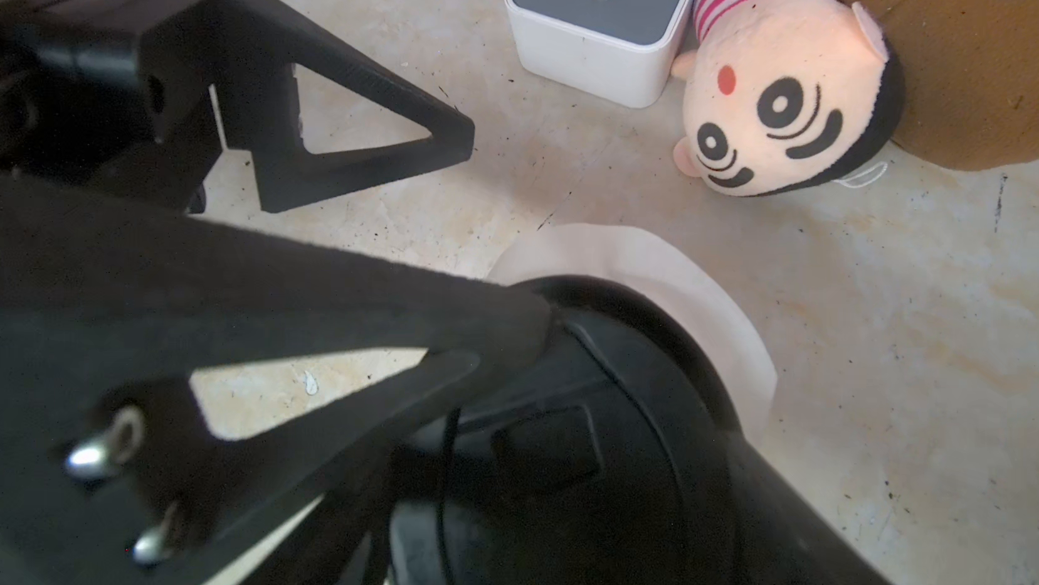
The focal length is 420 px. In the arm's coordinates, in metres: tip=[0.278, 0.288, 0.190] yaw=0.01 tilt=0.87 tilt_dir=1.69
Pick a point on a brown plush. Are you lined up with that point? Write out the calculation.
Brown plush: at (1019, 68)
Going straight down, the gripper lands at: (552, 476)
Gap right in the picture ≈ 0.227 m
Gap up in the picture ≈ 0.169 m
Picture right, in the arm's axes = (cos(yaw), sin(yaw)) = (cos(0.01), sin(0.01)) = (1.000, 0.010)
Picture up, in the arm's axes = (-sin(yaw), cos(yaw)) = (-0.010, 1.000)
Move = gap right · picture right + gap up · picture up = 0.227 · (1.000, 0.010) + 0.169 · (-0.010, 1.000) = (0.225, 0.171) m
New position = tip + move = (0.278, 0.288) + (0.225, 0.171) = (0.503, 0.459) m
Length of the move = √(0.225² + 0.171²) = 0.283 m
Lined up (within 0.02 m)? 0.283 ≥ 0.02, so no
